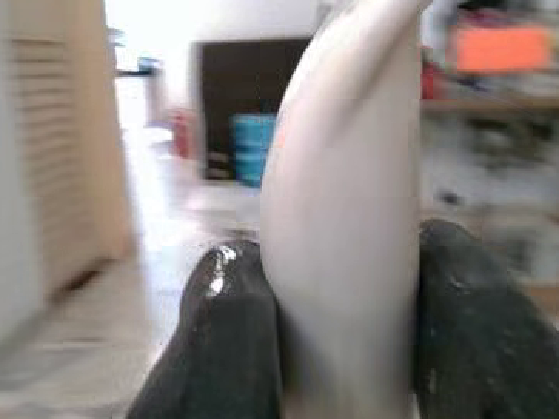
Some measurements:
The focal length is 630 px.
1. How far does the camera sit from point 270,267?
~0.080 metres.
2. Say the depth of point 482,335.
~0.065 metres.
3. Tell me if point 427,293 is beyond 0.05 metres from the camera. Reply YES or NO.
YES.
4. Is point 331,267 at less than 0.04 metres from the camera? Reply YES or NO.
NO.
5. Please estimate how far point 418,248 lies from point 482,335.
~0.018 metres.
